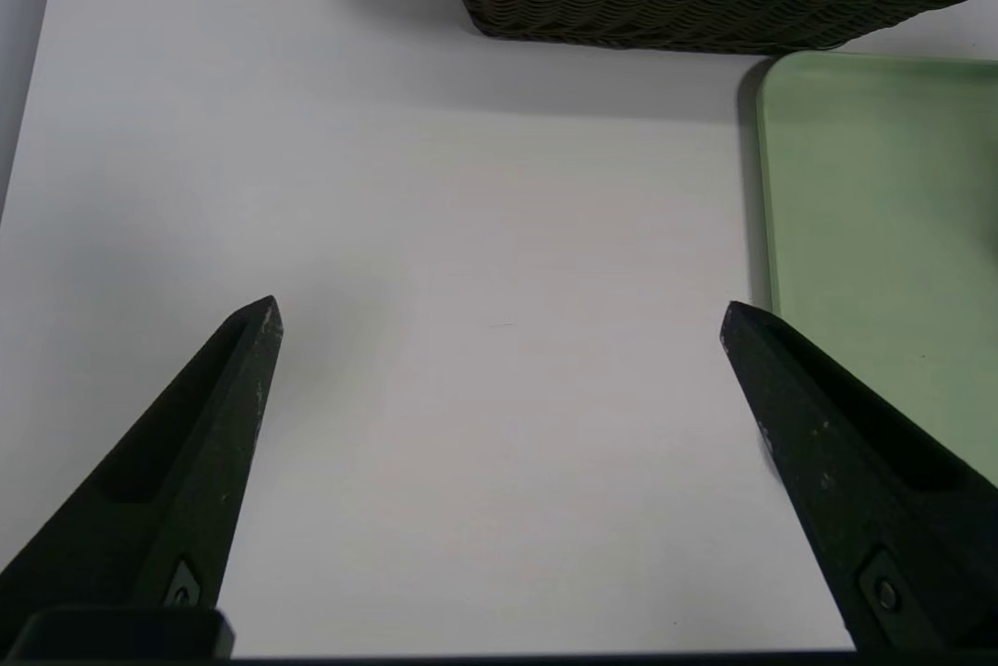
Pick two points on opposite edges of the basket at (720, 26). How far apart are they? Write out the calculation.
Actual size ≈ 22.6 cm
Opposite edges: (477, 27), (885, 27)
Apparent size = 885 - 477 = 408 px
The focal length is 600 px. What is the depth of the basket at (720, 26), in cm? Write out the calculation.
Depth = focal length · actual size / apparent size = 600 · 22.6 / 408 = 33.2 cm
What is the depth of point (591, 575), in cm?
29.4
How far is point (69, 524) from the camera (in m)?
0.070
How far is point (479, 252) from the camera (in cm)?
33.0
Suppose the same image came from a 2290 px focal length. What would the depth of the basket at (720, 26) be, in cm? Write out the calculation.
Depth = focal length · actual size / apparent size = 2290 · 22.6 / 408 = 126.8 cm
